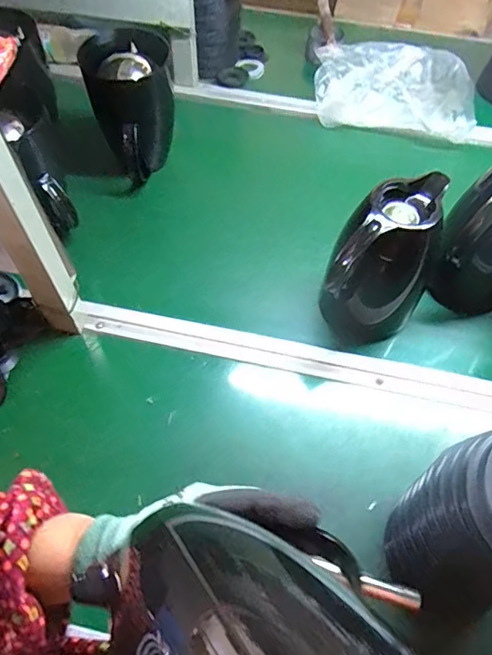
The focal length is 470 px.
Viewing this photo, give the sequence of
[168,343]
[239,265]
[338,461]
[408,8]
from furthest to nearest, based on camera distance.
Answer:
[408,8], [239,265], [168,343], [338,461]

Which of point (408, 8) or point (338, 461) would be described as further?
point (408, 8)

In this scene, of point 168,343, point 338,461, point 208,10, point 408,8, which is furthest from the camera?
point 408,8

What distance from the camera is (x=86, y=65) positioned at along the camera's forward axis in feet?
2.294

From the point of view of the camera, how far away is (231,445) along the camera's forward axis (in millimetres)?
576

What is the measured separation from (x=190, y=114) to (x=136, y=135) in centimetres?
29.4

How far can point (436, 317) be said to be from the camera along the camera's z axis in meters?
0.672

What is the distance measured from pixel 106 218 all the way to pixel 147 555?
55.5 cm

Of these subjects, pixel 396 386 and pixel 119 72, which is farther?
pixel 119 72

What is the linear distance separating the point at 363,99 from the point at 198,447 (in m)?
0.679

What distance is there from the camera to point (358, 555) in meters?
0.519

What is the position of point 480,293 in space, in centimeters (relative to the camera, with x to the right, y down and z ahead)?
(32.2, -4.6, 65.1)

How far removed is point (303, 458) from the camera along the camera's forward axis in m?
0.569

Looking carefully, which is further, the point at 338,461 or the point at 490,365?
the point at 490,365

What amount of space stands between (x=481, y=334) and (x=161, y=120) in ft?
1.924

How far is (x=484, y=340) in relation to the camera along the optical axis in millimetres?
671

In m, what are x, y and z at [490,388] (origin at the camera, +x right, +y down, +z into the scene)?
(0.317, 0.079, 0.613)

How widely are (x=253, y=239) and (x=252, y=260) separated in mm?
49

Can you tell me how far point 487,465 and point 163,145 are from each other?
0.688 meters

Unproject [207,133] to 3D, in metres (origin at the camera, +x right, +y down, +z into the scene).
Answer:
(-0.079, -0.403, 0.985)

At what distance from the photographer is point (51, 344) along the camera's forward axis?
63.4cm

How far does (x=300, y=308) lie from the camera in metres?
0.686

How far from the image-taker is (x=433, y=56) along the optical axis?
92.4 cm
